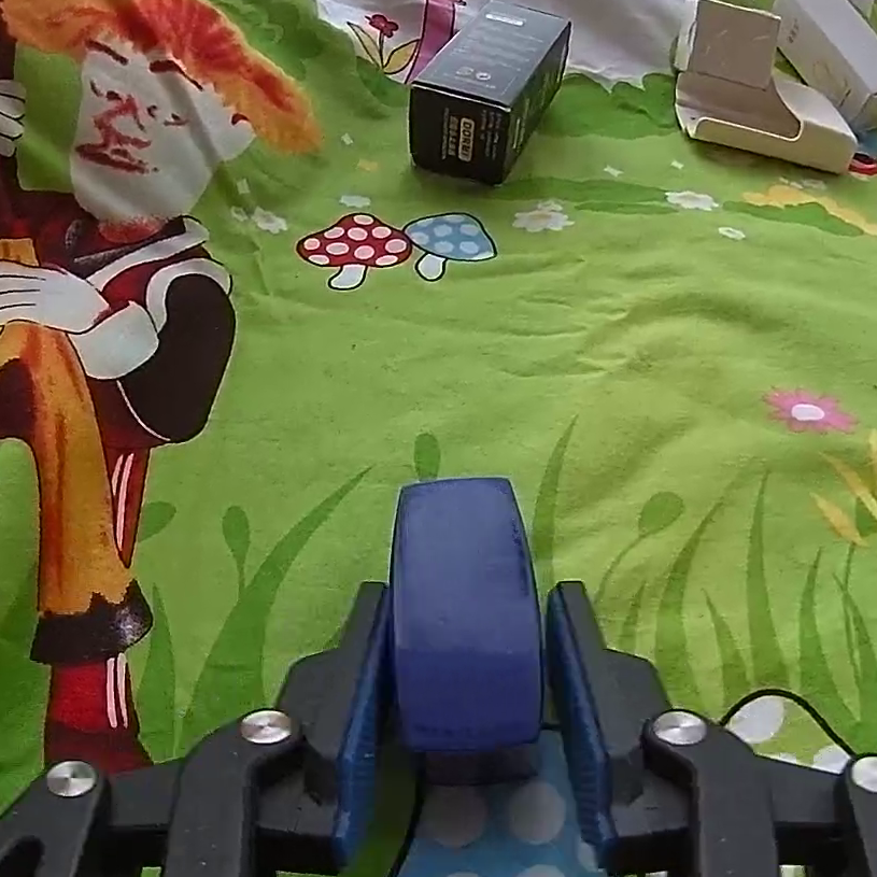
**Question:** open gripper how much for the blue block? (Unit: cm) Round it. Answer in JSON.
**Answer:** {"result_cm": 2}

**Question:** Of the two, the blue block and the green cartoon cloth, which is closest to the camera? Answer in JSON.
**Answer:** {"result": "blue block"}

